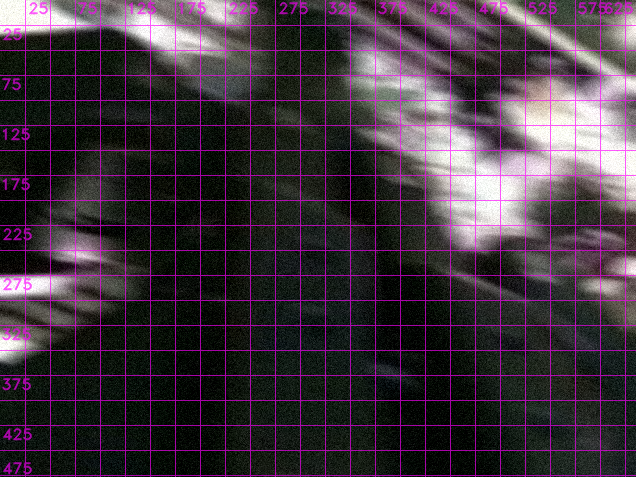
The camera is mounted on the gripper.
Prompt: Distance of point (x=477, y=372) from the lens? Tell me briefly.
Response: Depth: 8.9 centimeters.

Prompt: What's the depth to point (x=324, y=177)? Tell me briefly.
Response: Depth: 10.9 centimeters.

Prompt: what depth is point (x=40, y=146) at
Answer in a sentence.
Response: It's roughly 9.7 centimeters from the lens.

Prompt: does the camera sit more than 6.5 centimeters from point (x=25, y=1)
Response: Yes.

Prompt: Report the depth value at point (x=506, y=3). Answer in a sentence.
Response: The camera is 12.7 centimeters from point (x=506, y=3).

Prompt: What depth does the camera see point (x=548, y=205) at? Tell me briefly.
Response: Looks like 20.6 centimeters.

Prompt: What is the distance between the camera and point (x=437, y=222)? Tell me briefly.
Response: 12.0 centimeters, roughly.

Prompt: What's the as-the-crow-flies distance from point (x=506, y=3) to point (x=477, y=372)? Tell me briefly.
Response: About 5.8 centimeters apart.

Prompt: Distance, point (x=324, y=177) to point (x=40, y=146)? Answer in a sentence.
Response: I get 3.1 centimeters.

